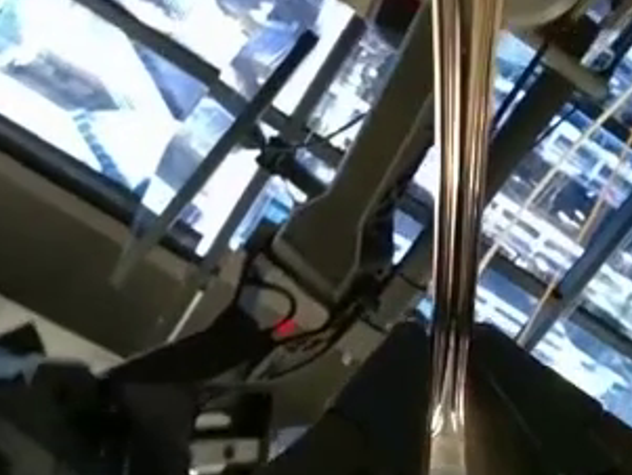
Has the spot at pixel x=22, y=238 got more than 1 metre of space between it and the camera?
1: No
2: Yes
2
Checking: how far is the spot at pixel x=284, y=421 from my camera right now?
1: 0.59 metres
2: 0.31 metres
2
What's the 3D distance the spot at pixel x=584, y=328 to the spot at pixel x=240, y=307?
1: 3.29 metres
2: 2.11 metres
1
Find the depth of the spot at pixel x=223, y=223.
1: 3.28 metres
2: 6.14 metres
1
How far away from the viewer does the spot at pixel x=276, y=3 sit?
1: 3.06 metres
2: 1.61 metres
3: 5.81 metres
1
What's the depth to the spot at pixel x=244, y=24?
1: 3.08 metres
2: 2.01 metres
1
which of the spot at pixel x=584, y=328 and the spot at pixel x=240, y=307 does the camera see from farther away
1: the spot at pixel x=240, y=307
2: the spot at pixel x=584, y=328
2
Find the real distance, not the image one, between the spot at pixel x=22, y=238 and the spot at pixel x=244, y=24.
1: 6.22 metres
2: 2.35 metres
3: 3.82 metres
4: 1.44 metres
4
